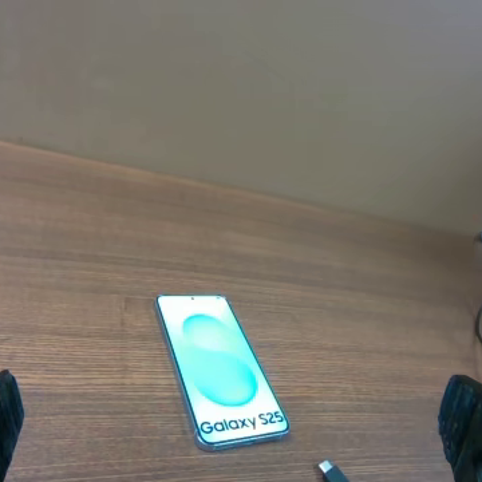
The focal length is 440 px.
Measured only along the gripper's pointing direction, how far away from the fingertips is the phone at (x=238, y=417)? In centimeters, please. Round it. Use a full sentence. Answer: To be level with the phone at (x=238, y=417), the gripper must still advance 15 centimeters.
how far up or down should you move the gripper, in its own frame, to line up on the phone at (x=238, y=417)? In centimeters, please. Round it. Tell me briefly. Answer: Move the gripper 17 centimeters down.
